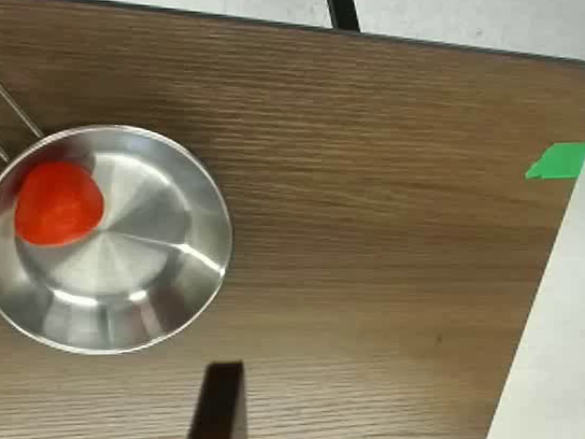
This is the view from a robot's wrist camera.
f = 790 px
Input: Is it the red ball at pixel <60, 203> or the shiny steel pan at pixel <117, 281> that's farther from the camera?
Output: the shiny steel pan
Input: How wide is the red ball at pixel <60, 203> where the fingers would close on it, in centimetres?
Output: roughly 4.3 centimetres
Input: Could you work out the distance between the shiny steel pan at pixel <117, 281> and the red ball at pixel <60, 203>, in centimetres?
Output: roughly 7.2 centimetres
